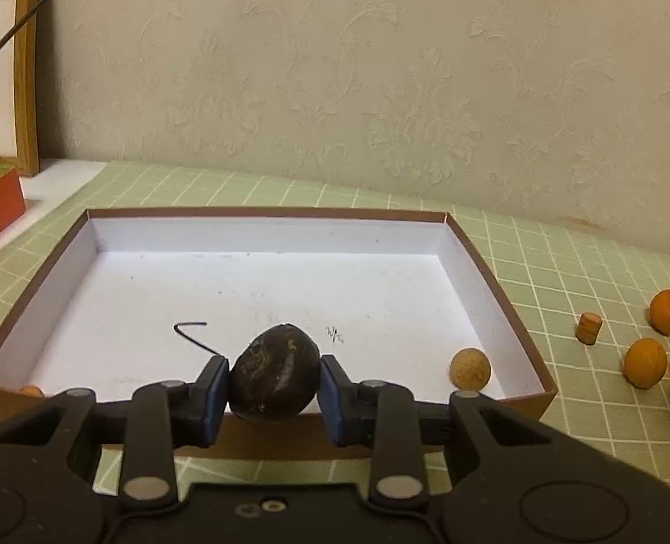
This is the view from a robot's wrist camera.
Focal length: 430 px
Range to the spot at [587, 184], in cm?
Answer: 47.6 centimetres.
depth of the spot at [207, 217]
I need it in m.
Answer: 0.354 metres.
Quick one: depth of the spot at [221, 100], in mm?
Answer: 500 millimetres.
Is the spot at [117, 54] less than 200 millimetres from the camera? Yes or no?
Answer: No.
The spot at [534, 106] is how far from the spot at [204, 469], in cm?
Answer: 48.9 centimetres.
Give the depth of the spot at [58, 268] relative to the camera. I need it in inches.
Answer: 11.1 inches.
